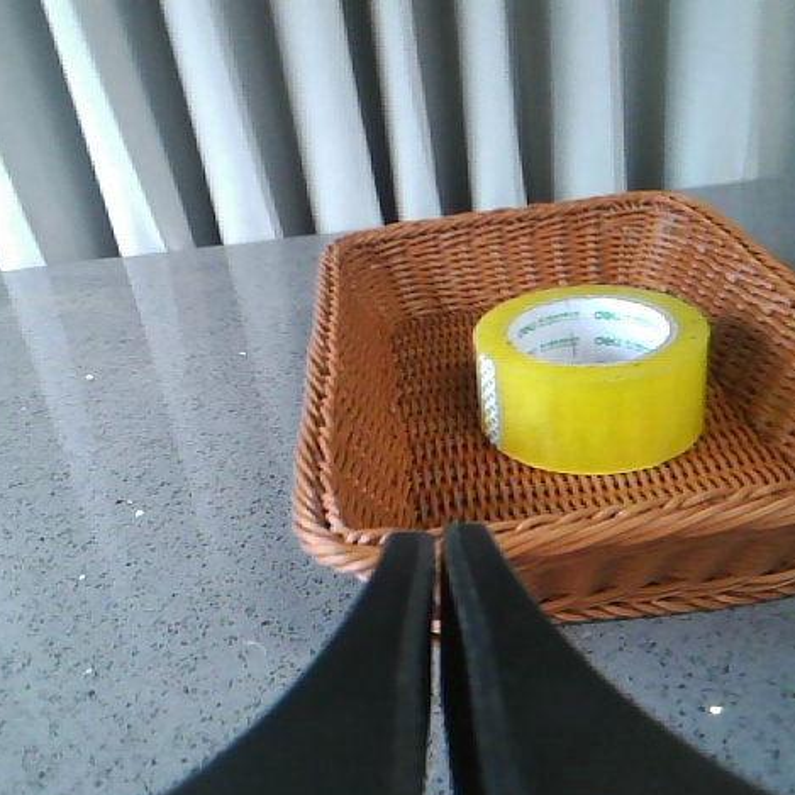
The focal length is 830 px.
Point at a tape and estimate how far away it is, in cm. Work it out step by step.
Pixel: (592, 372)
Endpoints: (478, 379), (706, 379)
Size in pixels = 706 - 478 = 228 px
True size ≈ 10.2 cm
Distance from the camera = focal length · true size / size in pixels = 830 · 10.2 / 228 = 37.1 cm
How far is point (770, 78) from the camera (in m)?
0.726
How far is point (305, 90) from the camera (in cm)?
70.0
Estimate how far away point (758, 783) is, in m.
0.247
